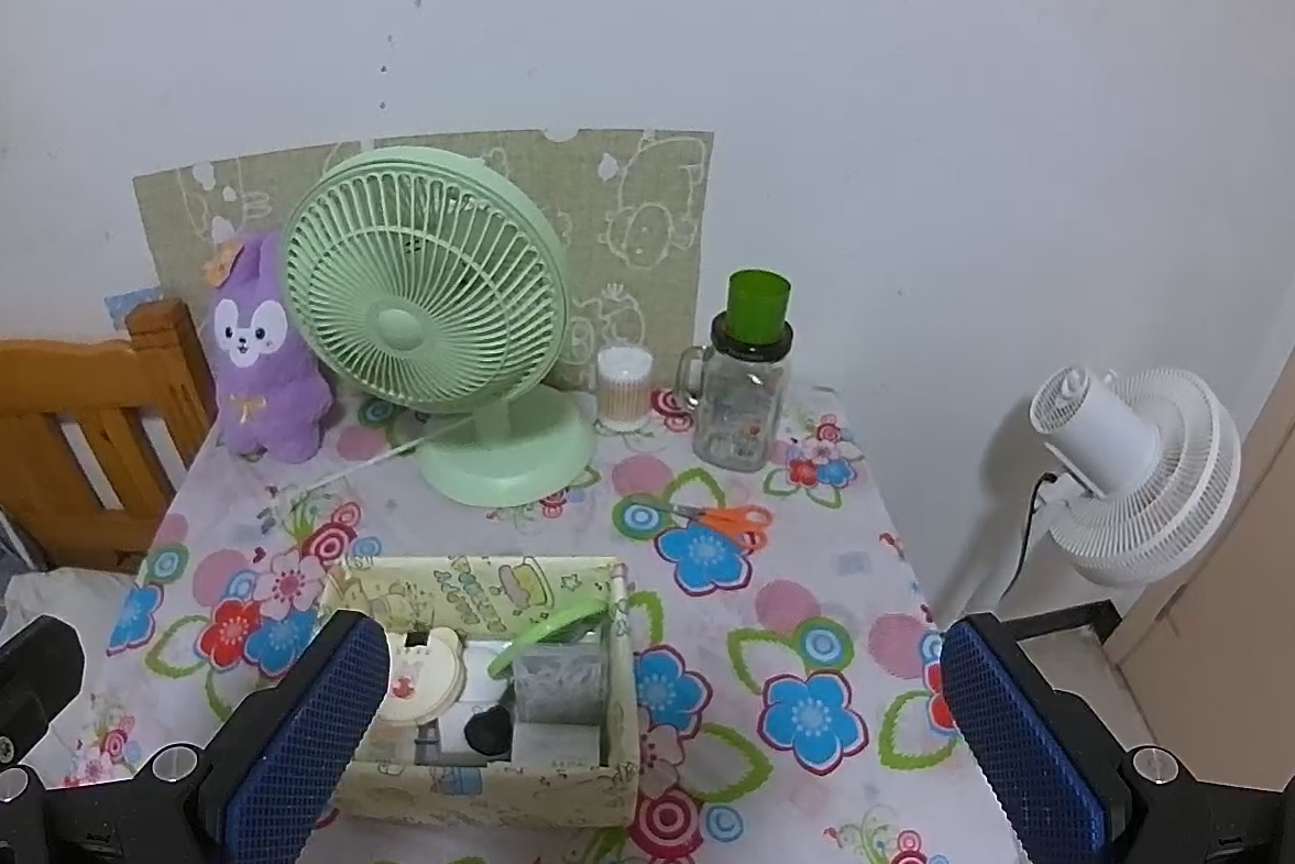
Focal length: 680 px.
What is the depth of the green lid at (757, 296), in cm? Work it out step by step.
Real size ≈ 6.4 cm
Edge pixels: (750, 345), (761, 270)
Size in the image = √((761 - 750)² + (345 - 270)²) = 76 px
Distance from the camera = focal length × real size / size in the image = 680 × 6.4 / 76 = 57.3 cm
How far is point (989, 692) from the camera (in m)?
0.088
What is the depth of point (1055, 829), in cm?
6.4
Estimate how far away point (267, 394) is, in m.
0.573
